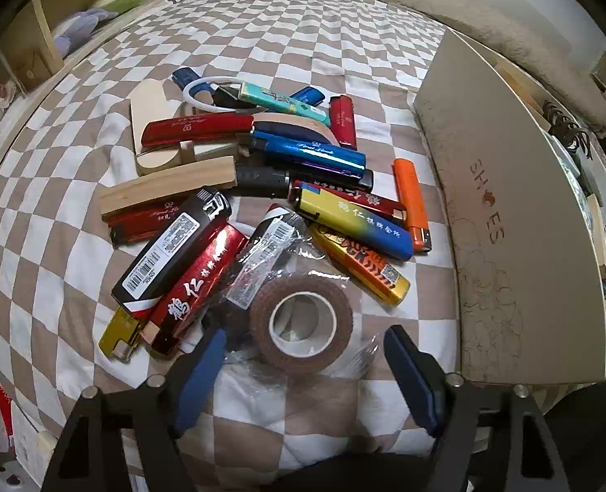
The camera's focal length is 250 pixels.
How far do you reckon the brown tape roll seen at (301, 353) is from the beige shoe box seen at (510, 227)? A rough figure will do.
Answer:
0.14 m
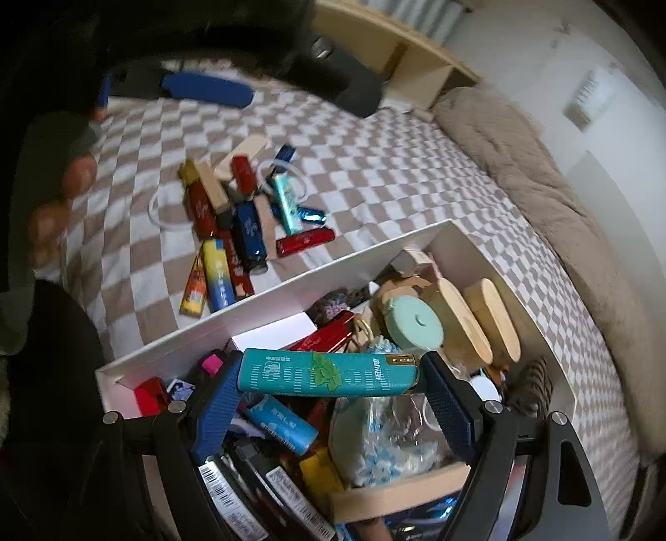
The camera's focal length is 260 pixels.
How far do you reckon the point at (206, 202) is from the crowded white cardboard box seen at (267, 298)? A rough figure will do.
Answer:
0.19 m
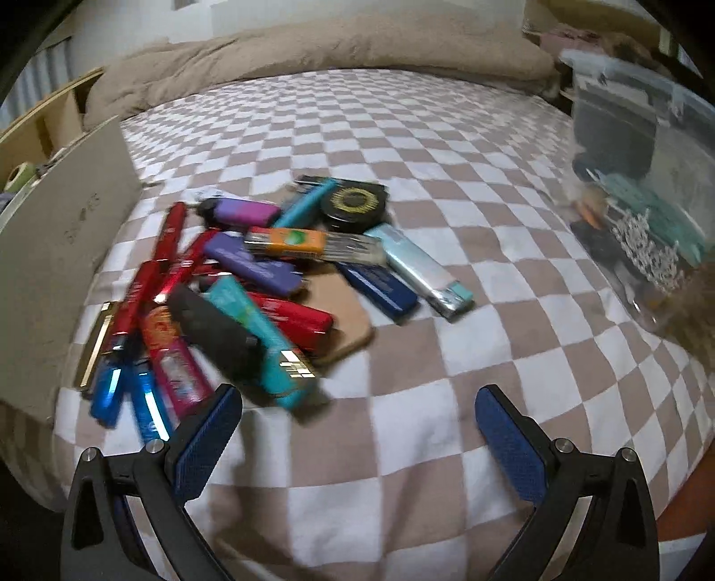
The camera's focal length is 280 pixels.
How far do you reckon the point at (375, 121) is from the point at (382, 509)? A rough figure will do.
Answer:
0.44 m
